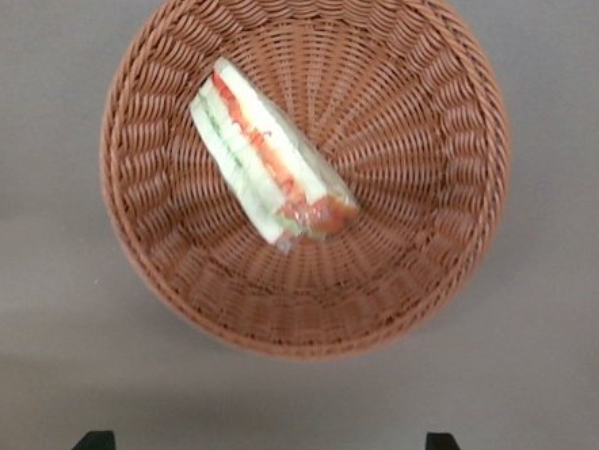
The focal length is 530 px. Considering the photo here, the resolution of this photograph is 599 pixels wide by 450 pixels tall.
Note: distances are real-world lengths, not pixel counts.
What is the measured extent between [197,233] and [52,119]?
14.4cm

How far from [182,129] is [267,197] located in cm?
13.4

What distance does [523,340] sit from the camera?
1.531 feet

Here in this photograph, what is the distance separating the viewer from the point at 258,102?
35.0cm

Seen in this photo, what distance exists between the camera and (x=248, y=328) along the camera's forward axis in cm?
42.0

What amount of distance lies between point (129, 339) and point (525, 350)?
363 millimetres

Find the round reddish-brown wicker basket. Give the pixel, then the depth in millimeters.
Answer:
(419, 251), 426 millimeters

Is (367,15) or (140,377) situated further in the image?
(140,377)

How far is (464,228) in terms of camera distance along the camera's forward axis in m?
0.394

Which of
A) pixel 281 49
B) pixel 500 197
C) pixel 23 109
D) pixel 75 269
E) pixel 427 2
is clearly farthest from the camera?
pixel 75 269

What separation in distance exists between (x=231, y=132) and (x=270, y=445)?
0.313 m

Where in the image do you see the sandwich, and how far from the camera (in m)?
(271, 163), 0.326 m

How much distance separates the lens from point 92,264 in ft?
1.509

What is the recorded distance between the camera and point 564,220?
0.439m

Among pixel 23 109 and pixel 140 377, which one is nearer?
pixel 23 109

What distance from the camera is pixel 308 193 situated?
0.311 metres

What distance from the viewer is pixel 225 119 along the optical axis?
1.192ft

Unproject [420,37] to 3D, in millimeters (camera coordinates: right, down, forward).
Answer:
(83, -128, 369)

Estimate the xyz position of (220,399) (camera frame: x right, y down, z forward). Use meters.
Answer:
(-0.075, 0.166, 0.490)
